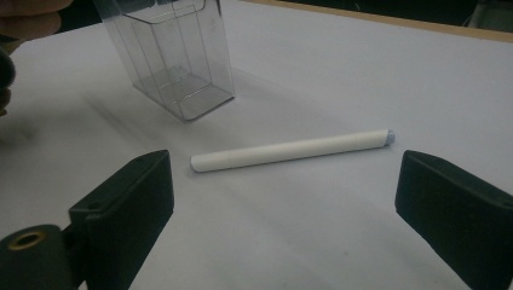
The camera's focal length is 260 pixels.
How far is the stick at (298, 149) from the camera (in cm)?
18.2
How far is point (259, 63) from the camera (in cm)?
32.5
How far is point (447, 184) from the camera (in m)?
0.069
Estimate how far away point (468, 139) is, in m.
0.192
